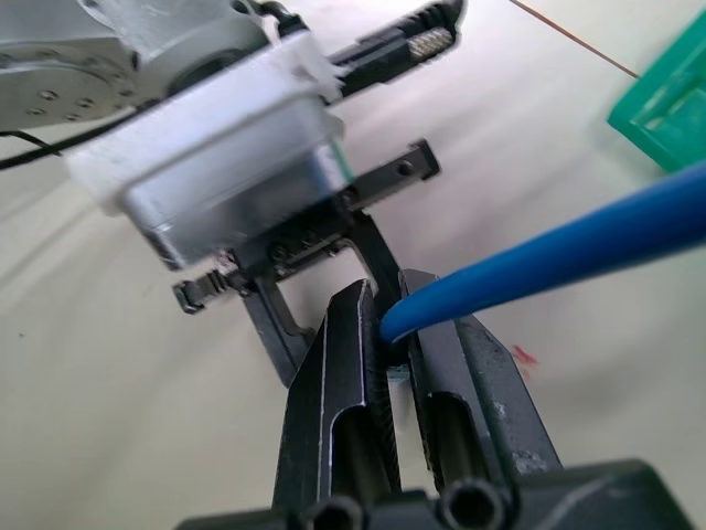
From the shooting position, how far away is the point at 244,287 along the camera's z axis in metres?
0.132

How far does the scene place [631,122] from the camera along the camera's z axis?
177 millimetres

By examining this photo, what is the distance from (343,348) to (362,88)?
0.185ft

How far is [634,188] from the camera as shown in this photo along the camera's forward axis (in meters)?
0.191

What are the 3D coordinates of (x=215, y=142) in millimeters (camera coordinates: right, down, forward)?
(-22, -21, 73)

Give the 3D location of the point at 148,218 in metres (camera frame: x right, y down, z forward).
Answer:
(-0.035, -0.008, 0.075)

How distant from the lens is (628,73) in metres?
0.220

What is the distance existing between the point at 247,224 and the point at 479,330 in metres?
0.046

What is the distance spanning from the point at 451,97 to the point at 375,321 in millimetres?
166

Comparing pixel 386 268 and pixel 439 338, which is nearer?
pixel 439 338

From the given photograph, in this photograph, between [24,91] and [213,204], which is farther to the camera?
[24,91]

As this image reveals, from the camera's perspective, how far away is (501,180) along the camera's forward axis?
0.193 metres

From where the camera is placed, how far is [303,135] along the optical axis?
7.6cm

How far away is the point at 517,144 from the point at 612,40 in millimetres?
90

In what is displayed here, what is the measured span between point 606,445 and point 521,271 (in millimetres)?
135

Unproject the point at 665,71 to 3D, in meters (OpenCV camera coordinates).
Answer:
(0.124, -0.076, 0.168)

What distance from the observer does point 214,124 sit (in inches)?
2.83

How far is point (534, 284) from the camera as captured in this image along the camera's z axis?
0.050 metres

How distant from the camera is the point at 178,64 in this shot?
0.414 feet

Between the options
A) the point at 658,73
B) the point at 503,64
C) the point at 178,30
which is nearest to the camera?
the point at 178,30

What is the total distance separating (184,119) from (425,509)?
67 mm

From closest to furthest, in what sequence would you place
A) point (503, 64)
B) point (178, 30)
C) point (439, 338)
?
point (439, 338) → point (178, 30) → point (503, 64)
